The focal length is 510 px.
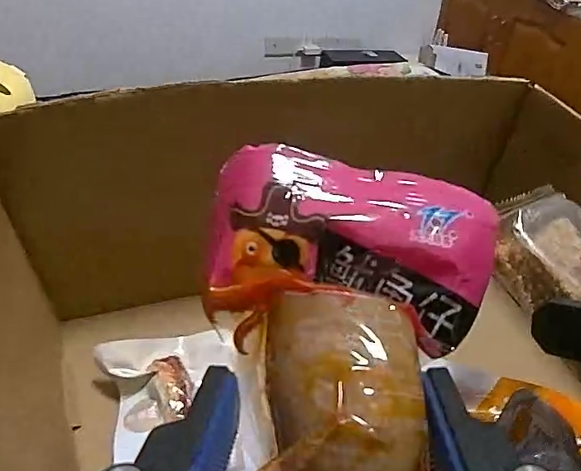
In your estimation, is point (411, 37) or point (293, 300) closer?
point (293, 300)

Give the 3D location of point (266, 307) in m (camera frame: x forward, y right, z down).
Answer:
(0.124, -0.006, 0.018)

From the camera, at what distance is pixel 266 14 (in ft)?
5.99

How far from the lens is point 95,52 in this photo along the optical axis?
1683 mm

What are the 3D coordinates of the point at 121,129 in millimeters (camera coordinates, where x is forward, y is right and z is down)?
(211, -74, -46)

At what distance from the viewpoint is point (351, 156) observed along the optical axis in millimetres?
266

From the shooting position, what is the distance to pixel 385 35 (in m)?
2.04

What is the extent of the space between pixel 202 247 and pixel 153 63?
5.684ft

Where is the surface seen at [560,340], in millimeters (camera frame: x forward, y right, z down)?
(138, 82, 32)

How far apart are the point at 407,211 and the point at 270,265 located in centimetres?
3.8

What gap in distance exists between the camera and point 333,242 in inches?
4.89

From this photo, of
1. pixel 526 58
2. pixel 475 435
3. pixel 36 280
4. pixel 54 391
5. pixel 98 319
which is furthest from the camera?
pixel 526 58

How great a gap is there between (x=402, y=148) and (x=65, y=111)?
0.18 metres

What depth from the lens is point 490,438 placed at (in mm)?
87

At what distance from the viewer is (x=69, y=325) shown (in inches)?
10.20

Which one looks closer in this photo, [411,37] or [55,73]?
[55,73]

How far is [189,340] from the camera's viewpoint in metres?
0.25

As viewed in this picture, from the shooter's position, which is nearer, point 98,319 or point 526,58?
point 98,319

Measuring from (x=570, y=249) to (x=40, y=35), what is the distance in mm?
1864

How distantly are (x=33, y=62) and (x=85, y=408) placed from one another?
5.816ft

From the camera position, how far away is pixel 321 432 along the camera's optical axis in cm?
9.4

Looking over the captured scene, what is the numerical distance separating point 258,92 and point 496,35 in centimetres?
183.3

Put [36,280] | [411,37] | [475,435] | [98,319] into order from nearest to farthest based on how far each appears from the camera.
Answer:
[475,435]
[36,280]
[98,319]
[411,37]
